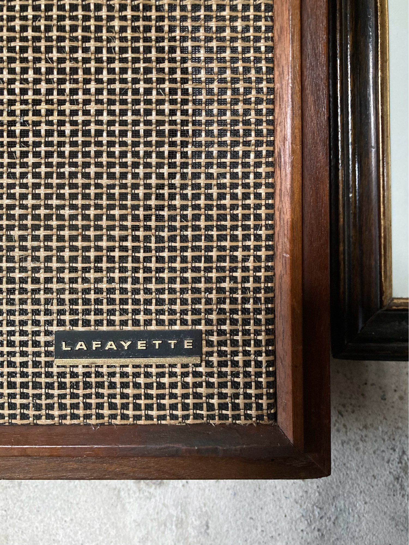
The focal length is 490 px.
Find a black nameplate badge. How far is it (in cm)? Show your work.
Position in the image: (128, 346)
Endpoints: (54, 348), (201, 345)
Size in the image = sqrt((201 - 54)^2 + (348 - 345)^2) = 147 px
Actual size ≈ 6.5 cm
Distance from the camera = focal length * actual size / size in the image = 490 * 6.5 / 147 = 21.7 cm
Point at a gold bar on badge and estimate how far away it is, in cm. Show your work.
Position in the image: (123, 361)
Endpoints: (54, 362), (201, 360)
Size in the image = sqrt((201 - 54)^2 + (362 - 360)^2) = 147 px
Actual size ≈ 6.5 cm
Distance from the camera = focal length * actual size / size in the image = 490 * 6.5 / 147 = 21.7 cm
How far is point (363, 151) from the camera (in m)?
0.251
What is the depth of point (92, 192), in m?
0.214
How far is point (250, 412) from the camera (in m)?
0.219
